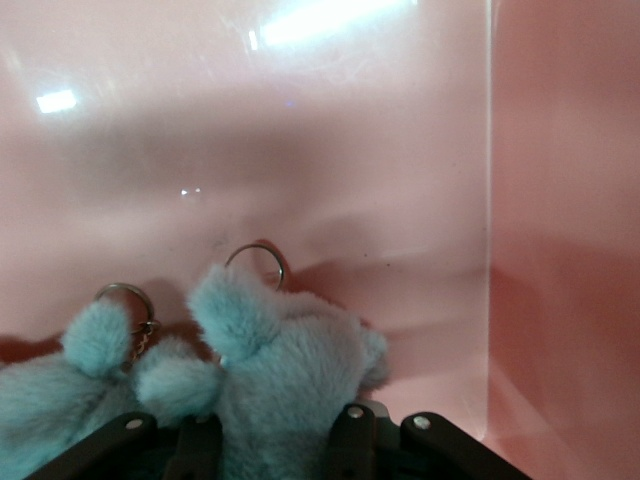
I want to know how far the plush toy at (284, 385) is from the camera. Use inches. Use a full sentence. The plush toy at (284, 385) lies at roughly 4.3 in from the camera.
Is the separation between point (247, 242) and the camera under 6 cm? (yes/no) No
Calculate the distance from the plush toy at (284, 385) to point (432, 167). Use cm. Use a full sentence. Measured in 3D, the distance from the plush toy at (284, 385) to point (432, 167) is 9.1 cm.
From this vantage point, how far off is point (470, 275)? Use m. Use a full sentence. From the lens, point (470, 275) is about 0.158 m away.
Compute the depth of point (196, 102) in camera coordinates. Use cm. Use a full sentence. Along the camera's viewing axis, point (196, 102) is 13.3 cm out.
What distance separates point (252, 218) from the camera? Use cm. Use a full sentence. Relative to the camera, point (252, 218) sits at a depth of 15.0 cm.
